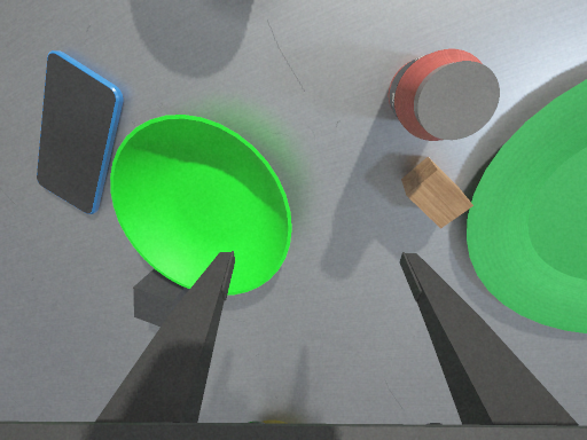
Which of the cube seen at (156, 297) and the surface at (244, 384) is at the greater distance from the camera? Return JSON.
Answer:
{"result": "surface at (244, 384)"}
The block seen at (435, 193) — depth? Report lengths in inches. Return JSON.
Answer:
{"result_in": 8.0}
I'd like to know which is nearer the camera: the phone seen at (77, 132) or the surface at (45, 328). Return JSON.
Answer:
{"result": "phone seen at (77, 132)"}
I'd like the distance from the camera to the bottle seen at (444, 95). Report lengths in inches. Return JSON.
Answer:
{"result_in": 4.7}
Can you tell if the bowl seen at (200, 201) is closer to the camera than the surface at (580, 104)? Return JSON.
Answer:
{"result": false}
